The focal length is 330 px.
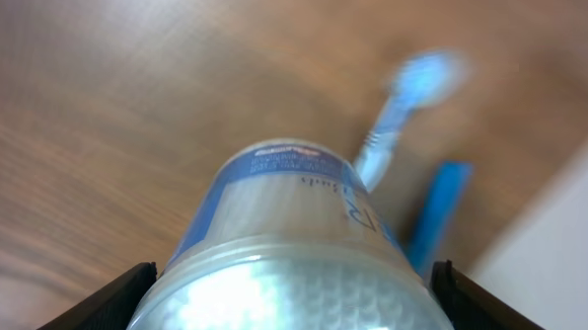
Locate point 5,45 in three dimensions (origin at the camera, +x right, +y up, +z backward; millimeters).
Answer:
(-171, 71, -194)

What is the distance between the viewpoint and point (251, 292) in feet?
0.213

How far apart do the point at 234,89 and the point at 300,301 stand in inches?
6.69

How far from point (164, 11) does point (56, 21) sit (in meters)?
0.063

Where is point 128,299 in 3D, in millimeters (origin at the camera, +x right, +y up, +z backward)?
(-39, -32, -77)

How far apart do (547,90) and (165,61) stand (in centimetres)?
26.1

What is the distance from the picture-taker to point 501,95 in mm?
229

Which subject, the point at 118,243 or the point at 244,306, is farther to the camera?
the point at 118,243

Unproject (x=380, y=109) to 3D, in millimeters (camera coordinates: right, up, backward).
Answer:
(59, 38, -224)

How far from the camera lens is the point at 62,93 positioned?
0.672 ft

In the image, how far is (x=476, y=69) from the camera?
0.221 metres

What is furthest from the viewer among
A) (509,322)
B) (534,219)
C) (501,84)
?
(534,219)

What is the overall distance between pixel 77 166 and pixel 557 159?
34.8 cm

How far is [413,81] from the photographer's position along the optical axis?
0.724 feet

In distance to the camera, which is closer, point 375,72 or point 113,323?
point 113,323

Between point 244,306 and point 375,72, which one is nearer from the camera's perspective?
point 244,306

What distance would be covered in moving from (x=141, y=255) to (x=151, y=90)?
0.401 feet

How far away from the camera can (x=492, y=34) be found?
215 millimetres

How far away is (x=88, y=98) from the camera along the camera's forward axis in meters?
0.207

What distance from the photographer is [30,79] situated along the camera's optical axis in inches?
7.91

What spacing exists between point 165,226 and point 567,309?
355 mm

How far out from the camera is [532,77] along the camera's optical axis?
226 millimetres

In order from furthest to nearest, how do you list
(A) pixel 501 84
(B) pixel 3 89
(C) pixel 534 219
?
(C) pixel 534 219 > (A) pixel 501 84 > (B) pixel 3 89
